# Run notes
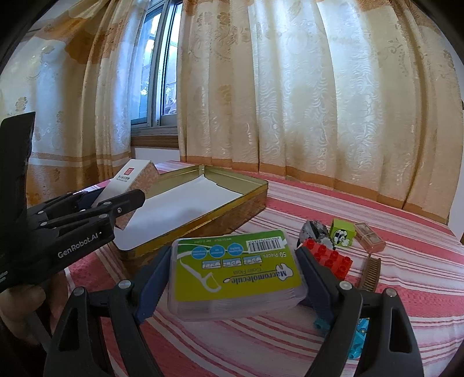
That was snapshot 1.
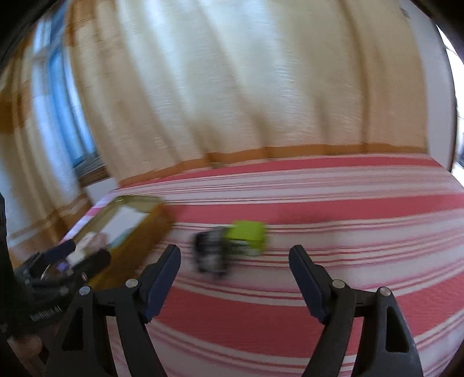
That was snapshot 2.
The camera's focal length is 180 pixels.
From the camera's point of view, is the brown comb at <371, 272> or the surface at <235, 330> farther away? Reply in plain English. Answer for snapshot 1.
The brown comb at <371, 272> is farther.
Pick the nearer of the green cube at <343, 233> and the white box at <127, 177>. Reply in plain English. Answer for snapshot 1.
The closer one is the white box.
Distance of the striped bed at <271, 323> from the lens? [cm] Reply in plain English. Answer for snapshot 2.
Somewhere near 13.8 cm.
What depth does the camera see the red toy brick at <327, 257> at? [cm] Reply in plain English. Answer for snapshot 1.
Roughly 16.3 cm from the viewpoint.
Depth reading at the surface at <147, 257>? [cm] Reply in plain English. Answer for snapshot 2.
Estimated at 24.9 cm.
